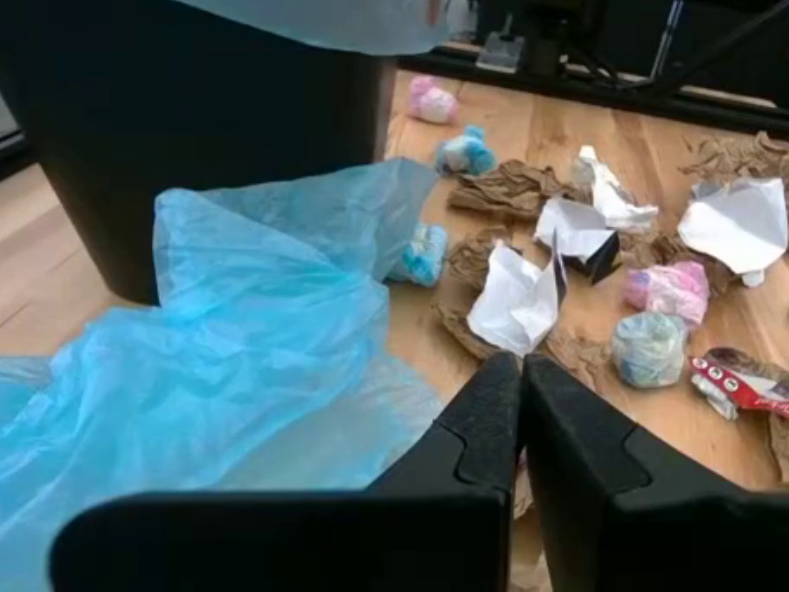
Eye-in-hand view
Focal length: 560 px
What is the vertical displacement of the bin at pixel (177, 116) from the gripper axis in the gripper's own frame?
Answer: Up: 43 millimeters
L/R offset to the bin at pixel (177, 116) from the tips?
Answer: Left: 132 millimeters
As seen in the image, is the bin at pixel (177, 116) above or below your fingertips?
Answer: Above
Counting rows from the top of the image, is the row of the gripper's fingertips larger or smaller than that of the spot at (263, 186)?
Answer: Larger
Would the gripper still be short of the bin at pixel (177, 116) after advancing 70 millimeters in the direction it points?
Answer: Yes
